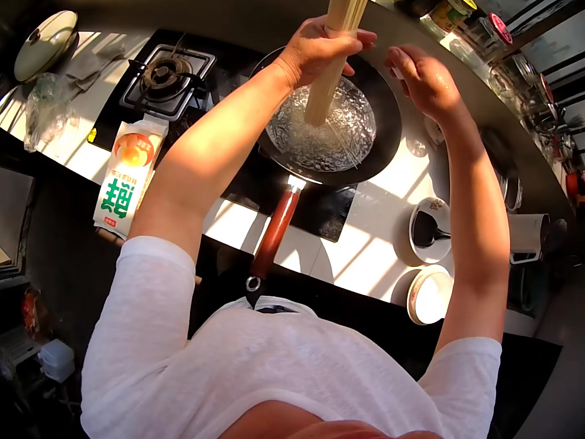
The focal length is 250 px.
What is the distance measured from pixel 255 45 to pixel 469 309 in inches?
26.28

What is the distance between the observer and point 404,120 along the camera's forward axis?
2.143 feet

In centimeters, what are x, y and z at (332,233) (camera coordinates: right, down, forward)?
(9.7, 3.3, 59.8)

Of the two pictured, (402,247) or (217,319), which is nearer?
(217,319)

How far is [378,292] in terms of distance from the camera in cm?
62.0

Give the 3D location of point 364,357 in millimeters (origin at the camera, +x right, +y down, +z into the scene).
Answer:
(87, 166, 257)

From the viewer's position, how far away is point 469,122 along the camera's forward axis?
0.216 metres

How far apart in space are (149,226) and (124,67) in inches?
24.93

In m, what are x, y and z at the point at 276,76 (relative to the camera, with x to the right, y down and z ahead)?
(-0.017, -0.163, 0.250)

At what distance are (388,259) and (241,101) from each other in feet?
1.806

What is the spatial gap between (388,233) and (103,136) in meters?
0.810

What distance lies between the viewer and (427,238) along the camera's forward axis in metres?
0.611

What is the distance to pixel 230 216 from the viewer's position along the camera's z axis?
1.848 feet

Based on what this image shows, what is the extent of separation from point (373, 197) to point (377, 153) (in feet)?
0.543

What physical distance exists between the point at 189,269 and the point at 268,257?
0.187m

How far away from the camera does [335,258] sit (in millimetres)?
602

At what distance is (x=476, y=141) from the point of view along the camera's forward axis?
0.216 m

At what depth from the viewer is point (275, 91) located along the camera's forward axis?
10.15 inches

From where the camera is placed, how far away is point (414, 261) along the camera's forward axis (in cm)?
65.0
